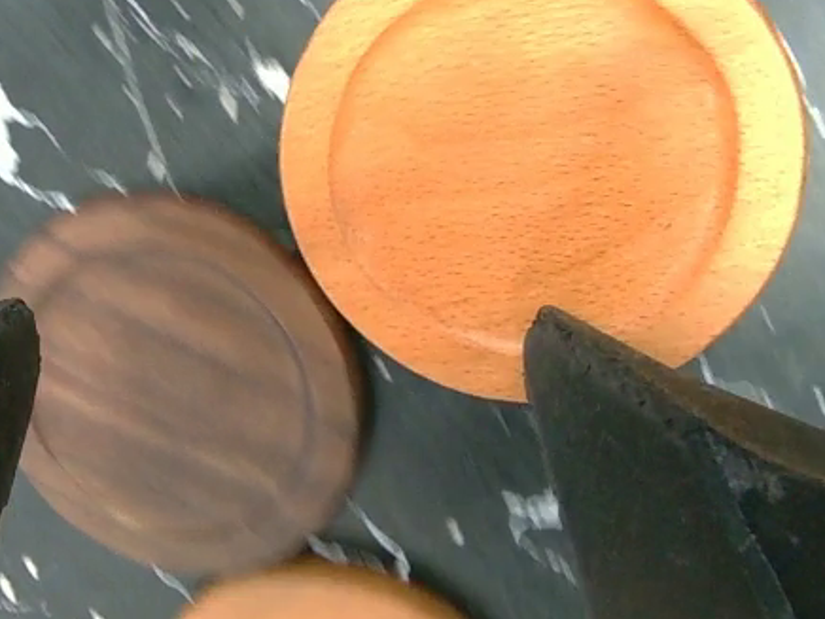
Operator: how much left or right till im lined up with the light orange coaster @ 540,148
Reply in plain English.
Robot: I need to move sideways to line up with the light orange coaster @ 540,148, and the move is 1.8 in to the right.
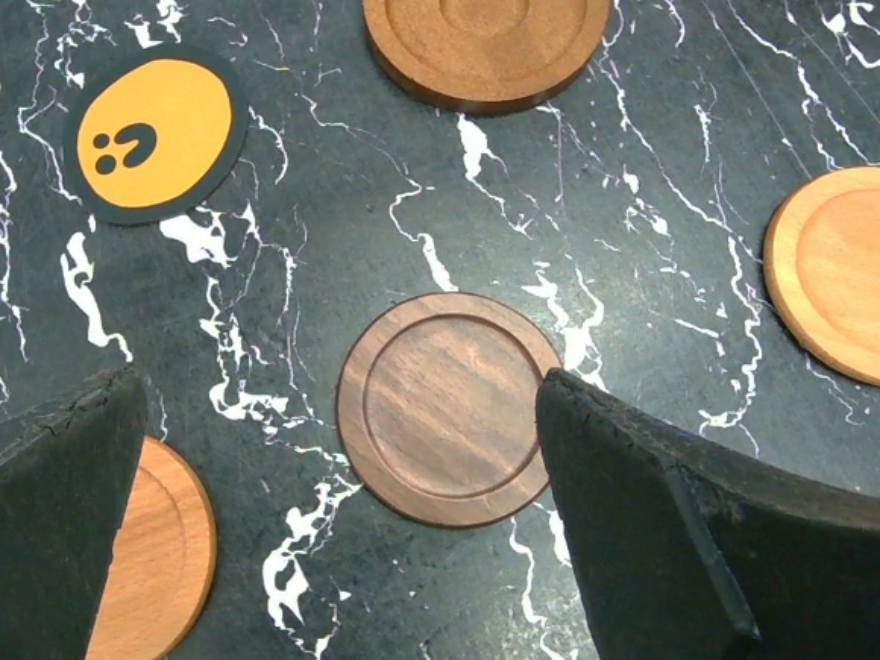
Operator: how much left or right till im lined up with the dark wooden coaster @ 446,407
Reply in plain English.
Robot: I need to move sideways to line up with the dark wooden coaster @ 446,407, and the move is 1.6 in to the right.
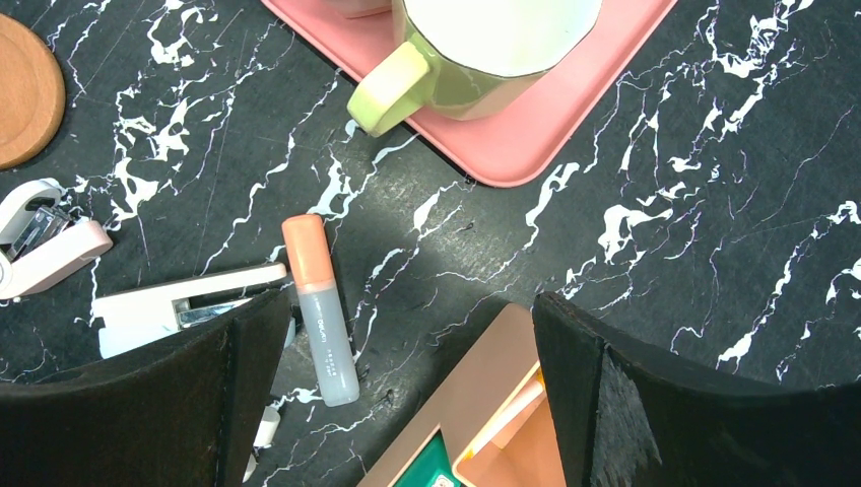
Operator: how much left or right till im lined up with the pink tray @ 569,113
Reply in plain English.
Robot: I need to move sideways to line up with the pink tray @ 569,113, and the move is 3.9 in to the right.
